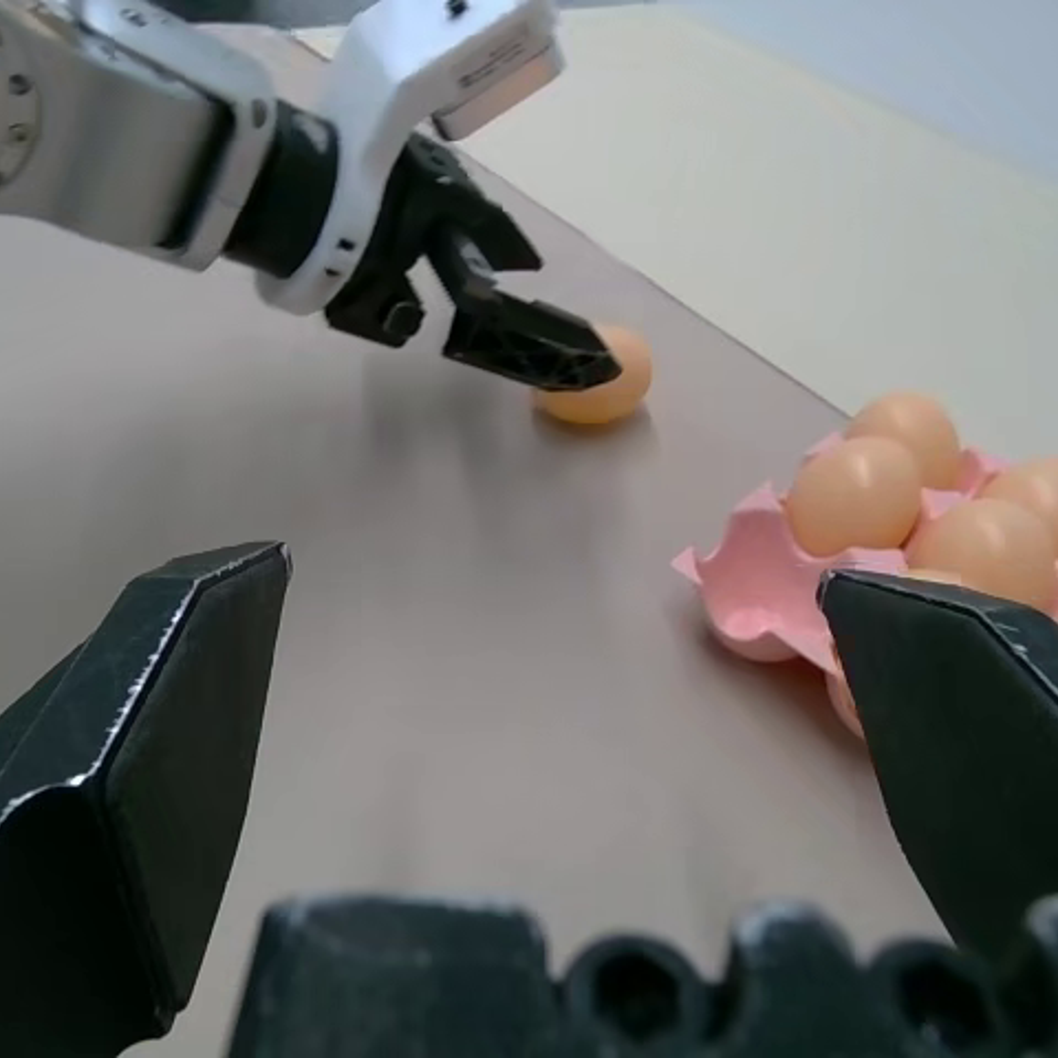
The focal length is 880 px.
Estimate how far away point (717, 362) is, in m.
0.399
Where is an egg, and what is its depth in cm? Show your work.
Location: (851, 497)
Opposite edges: (784, 504), (918, 487)
Span in pixels = sqrt((918 - 784)^2 + (504 - 487)^2) = 135 px
Physical span ≈ 4.2 cm
Distance from the camera = focal length * physical span / span in pixels = 880 * 4.2 / 135 = 27.4 cm
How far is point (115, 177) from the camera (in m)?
0.231
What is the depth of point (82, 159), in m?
0.224
